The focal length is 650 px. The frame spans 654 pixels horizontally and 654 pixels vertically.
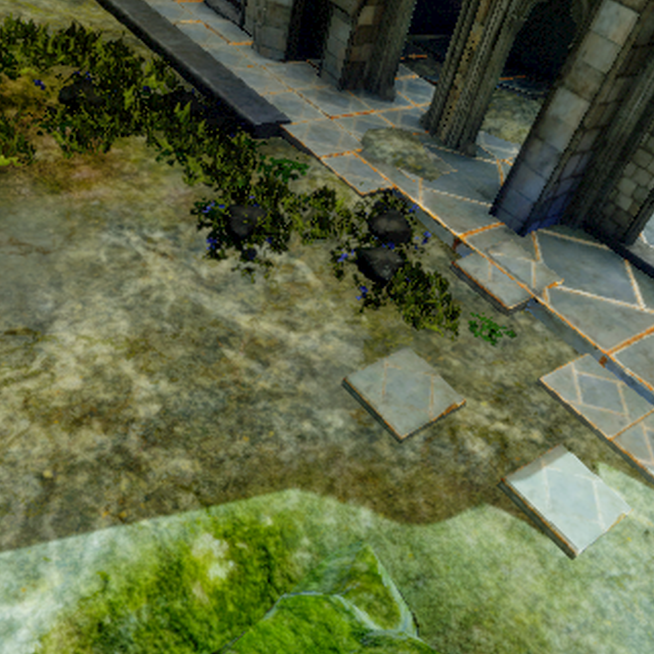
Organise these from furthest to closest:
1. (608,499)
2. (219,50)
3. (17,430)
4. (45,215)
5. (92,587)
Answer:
(219,50) > (45,215) > (608,499) > (17,430) > (92,587)

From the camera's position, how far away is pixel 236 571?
5708 mm

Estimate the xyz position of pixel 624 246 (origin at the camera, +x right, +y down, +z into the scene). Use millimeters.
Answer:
(4558, -1157, 10434)

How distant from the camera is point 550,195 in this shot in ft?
33.1

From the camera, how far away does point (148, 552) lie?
561 cm

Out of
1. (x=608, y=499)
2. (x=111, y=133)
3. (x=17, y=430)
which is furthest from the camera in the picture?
(x=111, y=133)

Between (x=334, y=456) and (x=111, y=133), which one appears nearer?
(x=334, y=456)

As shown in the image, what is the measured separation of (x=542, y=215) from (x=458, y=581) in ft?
20.9

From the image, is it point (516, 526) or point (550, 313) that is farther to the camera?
point (550, 313)

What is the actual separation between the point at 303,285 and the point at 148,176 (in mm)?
3084

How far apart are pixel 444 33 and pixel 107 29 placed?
7.98 meters

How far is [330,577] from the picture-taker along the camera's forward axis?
225 inches

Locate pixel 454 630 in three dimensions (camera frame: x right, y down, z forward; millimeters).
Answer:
(1143, 2740, 5575)

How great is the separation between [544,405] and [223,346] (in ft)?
12.8

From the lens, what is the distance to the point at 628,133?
9814 millimetres

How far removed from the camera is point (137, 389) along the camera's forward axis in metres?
7.00

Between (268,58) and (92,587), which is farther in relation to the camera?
(268,58)

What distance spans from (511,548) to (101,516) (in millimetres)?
3921

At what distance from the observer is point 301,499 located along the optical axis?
6330 millimetres

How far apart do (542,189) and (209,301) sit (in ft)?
16.9

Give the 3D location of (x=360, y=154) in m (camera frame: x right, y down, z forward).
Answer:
(0.53, -2.74, 11.26)

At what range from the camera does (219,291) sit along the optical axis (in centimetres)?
851

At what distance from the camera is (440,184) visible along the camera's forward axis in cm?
1102
